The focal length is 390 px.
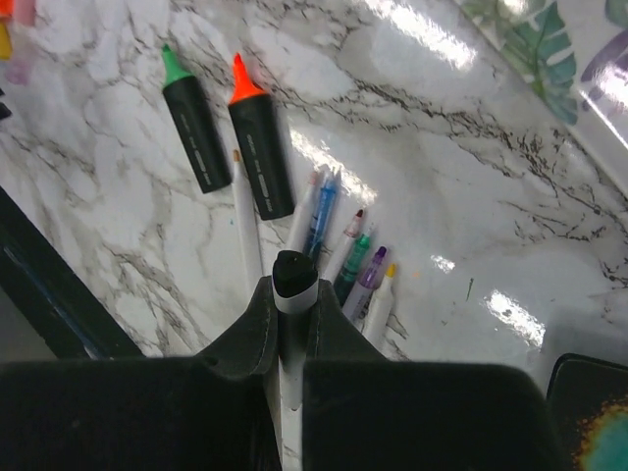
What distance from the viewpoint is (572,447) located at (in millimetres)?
181

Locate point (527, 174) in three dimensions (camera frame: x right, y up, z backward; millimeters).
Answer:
(99, 30, -180)

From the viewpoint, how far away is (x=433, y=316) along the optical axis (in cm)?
21.8

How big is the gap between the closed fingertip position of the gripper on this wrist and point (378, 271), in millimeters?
85

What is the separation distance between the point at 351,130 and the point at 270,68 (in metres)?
0.064

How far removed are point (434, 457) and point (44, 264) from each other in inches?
18.68

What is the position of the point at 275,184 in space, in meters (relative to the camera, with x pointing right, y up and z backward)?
(-0.025, 0.032, -0.232)

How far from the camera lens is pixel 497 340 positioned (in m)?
0.204

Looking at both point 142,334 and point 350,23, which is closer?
point 350,23

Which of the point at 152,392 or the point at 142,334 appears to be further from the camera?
the point at 142,334

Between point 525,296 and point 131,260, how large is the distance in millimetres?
299

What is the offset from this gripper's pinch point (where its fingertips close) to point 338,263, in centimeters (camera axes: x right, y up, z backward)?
(1.9, 0.4, -8.1)

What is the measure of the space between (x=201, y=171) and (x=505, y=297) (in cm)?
19.7

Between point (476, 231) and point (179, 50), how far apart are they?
8.69 inches

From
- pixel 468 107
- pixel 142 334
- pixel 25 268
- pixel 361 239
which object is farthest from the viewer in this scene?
pixel 25 268

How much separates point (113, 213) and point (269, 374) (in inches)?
12.19

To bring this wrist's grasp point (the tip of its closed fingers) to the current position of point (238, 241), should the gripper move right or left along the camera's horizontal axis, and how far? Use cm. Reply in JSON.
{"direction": "left", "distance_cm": 4.8}

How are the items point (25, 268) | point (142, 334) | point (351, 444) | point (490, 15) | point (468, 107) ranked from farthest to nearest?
point (25, 268) > point (142, 334) > point (468, 107) > point (490, 15) > point (351, 444)

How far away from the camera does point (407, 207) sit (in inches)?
8.27

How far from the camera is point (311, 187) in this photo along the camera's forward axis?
0.227m

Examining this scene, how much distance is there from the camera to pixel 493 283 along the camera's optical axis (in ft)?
0.652

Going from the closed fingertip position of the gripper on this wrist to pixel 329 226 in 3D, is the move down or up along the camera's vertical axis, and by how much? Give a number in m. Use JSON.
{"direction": "up", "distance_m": 0.027}

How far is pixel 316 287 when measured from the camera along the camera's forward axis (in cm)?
11.7

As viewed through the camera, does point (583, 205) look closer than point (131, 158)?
Yes

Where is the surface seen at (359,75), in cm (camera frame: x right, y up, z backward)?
(2.3, 8.7, -20.5)

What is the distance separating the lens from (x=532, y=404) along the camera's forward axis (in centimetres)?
3.2

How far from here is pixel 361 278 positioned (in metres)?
0.224
